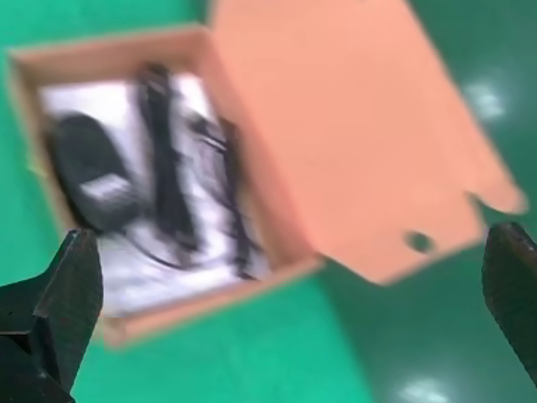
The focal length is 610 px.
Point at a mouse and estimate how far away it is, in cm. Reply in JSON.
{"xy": [92, 170], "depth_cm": 48.9}
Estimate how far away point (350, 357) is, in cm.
52.7
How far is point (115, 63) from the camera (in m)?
0.53
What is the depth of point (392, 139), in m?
0.55
